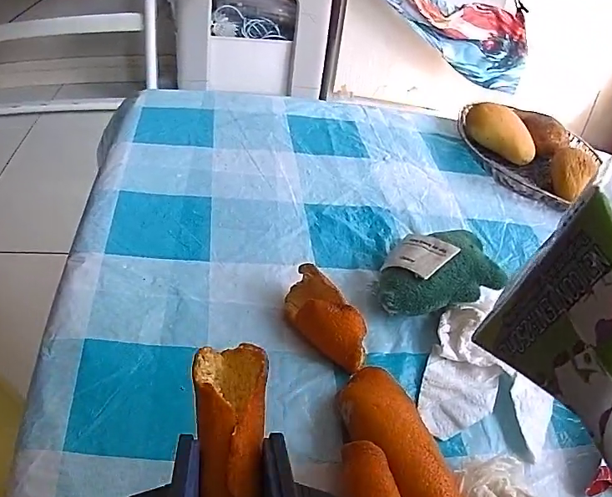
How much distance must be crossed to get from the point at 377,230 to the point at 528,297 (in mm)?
217

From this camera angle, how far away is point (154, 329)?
0.731 feet

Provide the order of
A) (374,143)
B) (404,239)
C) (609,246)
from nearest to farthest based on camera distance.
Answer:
(609,246) < (404,239) < (374,143)

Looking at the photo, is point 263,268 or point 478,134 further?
point 478,134

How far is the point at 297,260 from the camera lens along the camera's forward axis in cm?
27.6

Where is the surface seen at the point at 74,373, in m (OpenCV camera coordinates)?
(-0.096, 0.051, 0.195)

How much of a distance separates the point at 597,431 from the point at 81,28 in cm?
130.8

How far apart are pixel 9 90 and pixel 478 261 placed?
1.534m

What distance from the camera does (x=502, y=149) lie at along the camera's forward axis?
400 mm

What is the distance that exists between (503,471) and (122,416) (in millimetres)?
155

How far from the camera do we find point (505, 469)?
183 millimetres

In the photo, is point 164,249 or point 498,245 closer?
point 164,249

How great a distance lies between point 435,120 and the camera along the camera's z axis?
1.453ft

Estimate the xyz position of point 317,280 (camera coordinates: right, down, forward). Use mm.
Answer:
(5, 14, 233)

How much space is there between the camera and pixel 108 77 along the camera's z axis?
1401 millimetres

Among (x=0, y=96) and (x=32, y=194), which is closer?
(x=32, y=194)

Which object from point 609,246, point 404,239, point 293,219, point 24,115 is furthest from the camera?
point 24,115

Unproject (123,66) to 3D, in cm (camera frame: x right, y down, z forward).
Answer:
(-51.2, -55.2, 138.8)

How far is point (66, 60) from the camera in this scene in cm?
135.5

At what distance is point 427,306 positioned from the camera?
242 millimetres

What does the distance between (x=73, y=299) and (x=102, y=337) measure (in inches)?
1.12

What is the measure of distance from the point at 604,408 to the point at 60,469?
17.6 cm

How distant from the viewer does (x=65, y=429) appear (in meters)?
0.175
